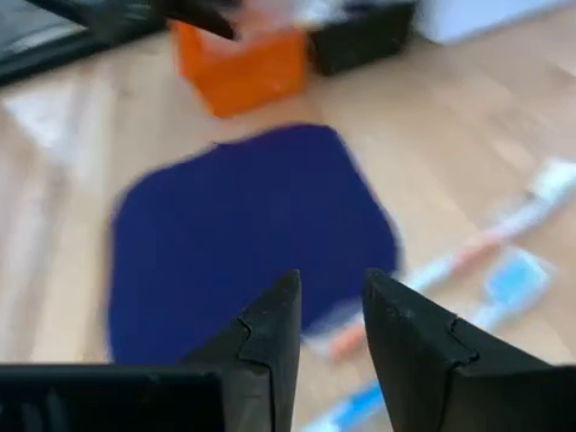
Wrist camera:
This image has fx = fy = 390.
How far is the spot at pixel <159, 186> from where the picture was taken? Tell me briefly. The camera depth at the spot at pixel <159, 186> is 31.6cm.
I'd like the distance from the camera to the spot at pixel <279, 341>. Answer in a sentence. The picture puts the spot at pixel <279, 341> at a depth of 6.5cm.
What is the Euclidean distance between the spot at pixel <240, 330> and the spot at pixel <461, 276>? Answer in a sentence. The real-world distance between the spot at pixel <240, 330> and the spot at pixel <461, 276> is approximately 17.3cm.
Give me the depth of the spot at pixel <43, 292>. Use a full sentence. The distance between the camera and the spot at pixel <43, 292> comes out to 27.0cm.
Who's farther from the camera here, the spot at pixel <461, 276> or the spot at pixel <22, 351>? Answer in a sentence. Comparing the spot at pixel <461, 276> with the spot at pixel <22, 351>, the object at greater depth is the spot at pixel <22, 351>.
Which is farther out, the spot at pixel <262, 36> or the spot at pixel <240, 330>? Answer in a sentence. Comparing how far the spot at pixel <262, 36> and the spot at pixel <240, 330> are from the camera, the farther is the spot at pixel <262, 36>.
